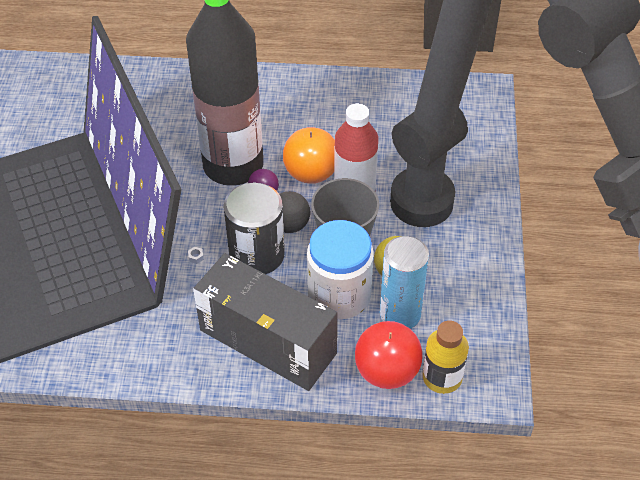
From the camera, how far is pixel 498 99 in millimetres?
1589

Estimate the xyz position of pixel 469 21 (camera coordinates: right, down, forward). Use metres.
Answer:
(0.163, -0.239, 1.143)

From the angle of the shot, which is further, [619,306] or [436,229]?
[619,306]

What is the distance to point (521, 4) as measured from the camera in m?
3.075

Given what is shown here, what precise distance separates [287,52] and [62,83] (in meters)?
1.400

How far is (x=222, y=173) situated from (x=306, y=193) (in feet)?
0.396

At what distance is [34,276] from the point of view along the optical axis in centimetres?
137.0

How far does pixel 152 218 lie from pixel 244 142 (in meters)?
0.196

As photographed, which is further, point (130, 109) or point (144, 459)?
point (144, 459)

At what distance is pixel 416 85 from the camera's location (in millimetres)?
1608

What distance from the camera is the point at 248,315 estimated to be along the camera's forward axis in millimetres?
1232

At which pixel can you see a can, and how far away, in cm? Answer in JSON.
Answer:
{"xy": [403, 280], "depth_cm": 124.1}

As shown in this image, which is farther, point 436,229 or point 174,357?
point 436,229

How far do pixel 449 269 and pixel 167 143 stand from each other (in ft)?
1.501

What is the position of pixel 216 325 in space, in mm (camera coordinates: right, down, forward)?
(-128, 106, 1293)

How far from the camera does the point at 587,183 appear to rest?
8.666ft

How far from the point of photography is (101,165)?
1.471 metres

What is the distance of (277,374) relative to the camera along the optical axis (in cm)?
129.1
